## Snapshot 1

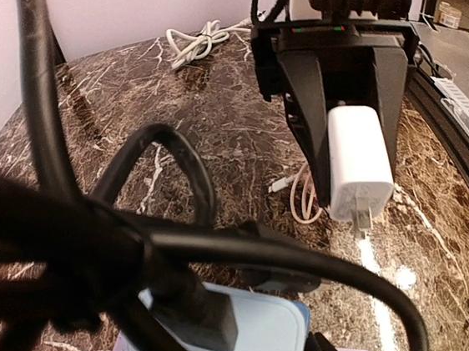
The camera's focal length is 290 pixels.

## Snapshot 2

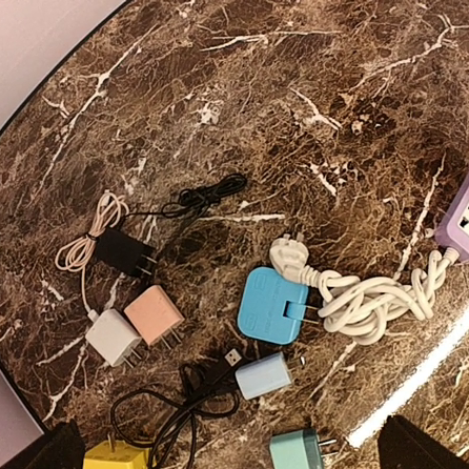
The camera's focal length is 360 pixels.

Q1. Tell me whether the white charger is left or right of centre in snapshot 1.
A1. right

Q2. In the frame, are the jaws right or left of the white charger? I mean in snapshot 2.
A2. right

